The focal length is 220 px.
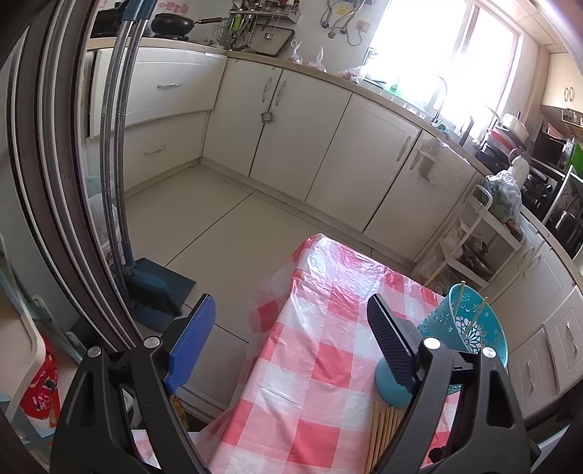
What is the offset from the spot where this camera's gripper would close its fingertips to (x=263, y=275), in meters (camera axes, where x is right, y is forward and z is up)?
(-0.108, 0.767, -0.122)

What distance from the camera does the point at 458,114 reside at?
110.0 cm

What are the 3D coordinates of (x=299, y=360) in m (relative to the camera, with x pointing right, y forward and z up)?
(0.012, 0.249, -0.153)

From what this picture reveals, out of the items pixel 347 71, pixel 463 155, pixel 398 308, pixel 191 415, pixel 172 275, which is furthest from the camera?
pixel 347 71

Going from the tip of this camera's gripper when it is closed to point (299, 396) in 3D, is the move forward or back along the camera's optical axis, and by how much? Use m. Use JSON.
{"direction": "forward", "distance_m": 0.081}

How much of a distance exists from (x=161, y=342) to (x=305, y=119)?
3.719 feet

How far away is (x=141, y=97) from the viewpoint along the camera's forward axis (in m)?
0.612

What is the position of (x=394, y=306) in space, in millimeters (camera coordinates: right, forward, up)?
(197, 378, -131)

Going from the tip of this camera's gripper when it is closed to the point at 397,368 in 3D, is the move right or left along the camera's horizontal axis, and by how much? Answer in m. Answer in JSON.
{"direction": "right", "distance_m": 0.043}

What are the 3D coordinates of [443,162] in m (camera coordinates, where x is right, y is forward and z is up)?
(0.659, 0.757, 0.318)

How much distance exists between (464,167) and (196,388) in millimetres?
1286

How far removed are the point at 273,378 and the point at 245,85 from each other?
49.36 inches

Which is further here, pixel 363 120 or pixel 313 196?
pixel 313 196

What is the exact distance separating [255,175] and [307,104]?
1.682ft

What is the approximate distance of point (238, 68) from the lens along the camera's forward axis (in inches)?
36.92

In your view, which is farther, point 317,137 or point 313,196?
point 313,196

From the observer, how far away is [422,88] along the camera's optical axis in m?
1.122

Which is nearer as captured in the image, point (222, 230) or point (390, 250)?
point (222, 230)

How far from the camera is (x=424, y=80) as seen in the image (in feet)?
3.551

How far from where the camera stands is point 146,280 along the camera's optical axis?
0.449 metres

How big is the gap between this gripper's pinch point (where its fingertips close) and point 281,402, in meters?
0.164

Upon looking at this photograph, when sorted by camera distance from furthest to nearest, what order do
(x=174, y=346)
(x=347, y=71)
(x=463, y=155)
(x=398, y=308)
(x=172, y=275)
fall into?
(x=347, y=71) > (x=463, y=155) > (x=172, y=275) > (x=398, y=308) > (x=174, y=346)

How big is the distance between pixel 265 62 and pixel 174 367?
1.257m

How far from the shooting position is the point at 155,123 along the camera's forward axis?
0.805 m

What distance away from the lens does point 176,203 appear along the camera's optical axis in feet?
3.371

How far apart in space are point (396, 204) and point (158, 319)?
1155 mm

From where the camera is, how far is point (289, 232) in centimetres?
114.8
